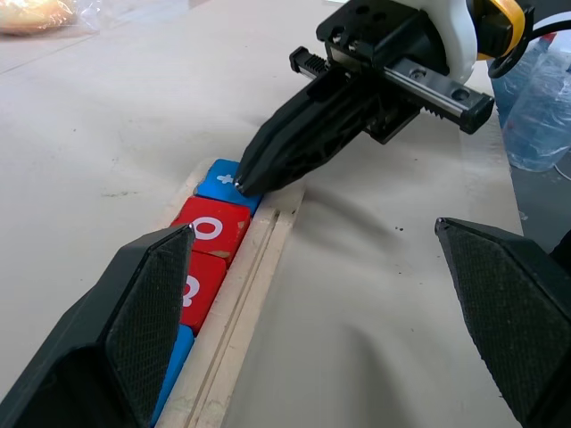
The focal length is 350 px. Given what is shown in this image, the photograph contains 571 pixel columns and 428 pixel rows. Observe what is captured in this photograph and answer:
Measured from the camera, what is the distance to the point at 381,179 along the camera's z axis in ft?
0.690

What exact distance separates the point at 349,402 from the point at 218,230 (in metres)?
0.084

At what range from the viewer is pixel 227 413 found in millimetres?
114

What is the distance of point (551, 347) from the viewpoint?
0.198ft

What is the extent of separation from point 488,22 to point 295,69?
0.100 metres

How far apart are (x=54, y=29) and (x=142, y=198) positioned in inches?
11.76

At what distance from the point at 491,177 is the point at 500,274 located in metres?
0.174

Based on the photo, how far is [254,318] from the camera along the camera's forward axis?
13.5 centimetres

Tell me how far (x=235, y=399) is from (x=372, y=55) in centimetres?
14.0

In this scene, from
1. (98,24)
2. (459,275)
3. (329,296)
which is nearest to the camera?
(459,275)

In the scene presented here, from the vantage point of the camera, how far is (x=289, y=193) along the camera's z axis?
186 mm

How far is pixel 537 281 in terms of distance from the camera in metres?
0.064

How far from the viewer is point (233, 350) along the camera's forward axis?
0.412 ft

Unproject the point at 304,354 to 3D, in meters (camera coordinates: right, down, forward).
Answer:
(0.006, 0.051, 0.132)

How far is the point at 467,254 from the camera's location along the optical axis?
8.7cm

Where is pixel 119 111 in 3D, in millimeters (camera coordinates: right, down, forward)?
(-121, -76, 248)

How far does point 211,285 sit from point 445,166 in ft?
0.556

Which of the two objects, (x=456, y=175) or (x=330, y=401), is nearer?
(x=330, y=401)

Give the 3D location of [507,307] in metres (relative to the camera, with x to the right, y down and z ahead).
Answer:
(0.045, 0.018, 0.072)

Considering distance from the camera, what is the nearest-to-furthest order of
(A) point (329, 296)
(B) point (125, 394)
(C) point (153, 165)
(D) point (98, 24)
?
(B) point (125, 394) → (A) point (329, 296) → (C) point (153, 165) → (D) point (98, 24)

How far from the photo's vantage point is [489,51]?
0.166m

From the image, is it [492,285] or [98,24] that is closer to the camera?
[492,285]

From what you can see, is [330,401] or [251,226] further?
[251,226]
